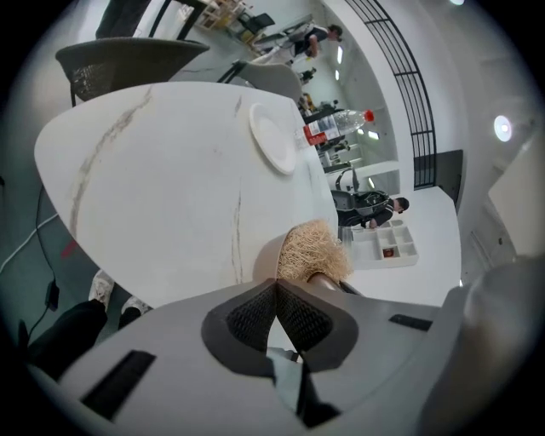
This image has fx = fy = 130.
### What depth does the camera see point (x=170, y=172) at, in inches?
3.4in

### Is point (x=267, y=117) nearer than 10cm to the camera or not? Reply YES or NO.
NO

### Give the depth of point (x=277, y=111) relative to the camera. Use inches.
10.8in

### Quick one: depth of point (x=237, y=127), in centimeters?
15.6cm

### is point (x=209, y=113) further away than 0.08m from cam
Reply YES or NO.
YES

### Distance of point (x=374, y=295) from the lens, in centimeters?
152.3cm

